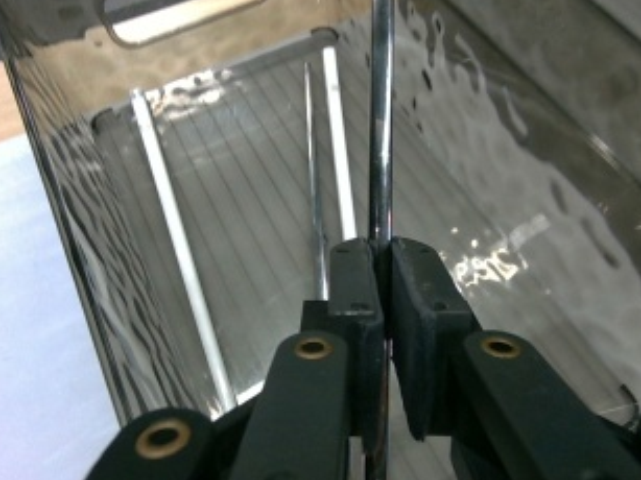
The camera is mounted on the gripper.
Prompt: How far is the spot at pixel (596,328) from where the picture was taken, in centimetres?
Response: The depth of the spot at pixel (596,328) is 17 cm.

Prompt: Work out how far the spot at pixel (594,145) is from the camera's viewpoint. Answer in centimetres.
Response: The spot at pixel (594,145) sits 14 cm from the camera.

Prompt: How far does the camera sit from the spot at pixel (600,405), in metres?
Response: The spot at pixel (600,405) lies at roughly 0.17 m from the camera.

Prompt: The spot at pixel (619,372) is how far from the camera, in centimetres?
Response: From where the picture was taken, the spot at pixel (619,372) is about 17 cm away.

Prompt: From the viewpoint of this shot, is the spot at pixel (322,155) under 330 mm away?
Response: yes

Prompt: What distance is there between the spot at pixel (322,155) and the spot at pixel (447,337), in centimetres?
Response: The distance from the spot at pixel (322,155) to the spot at pixel (447,337) is 17 cm.

